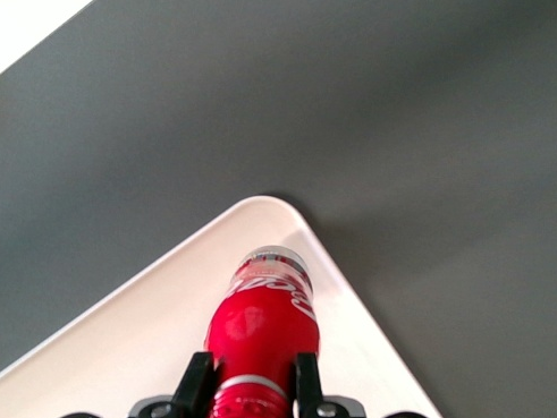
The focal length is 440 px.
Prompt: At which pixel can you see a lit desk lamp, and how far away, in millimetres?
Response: not in the image

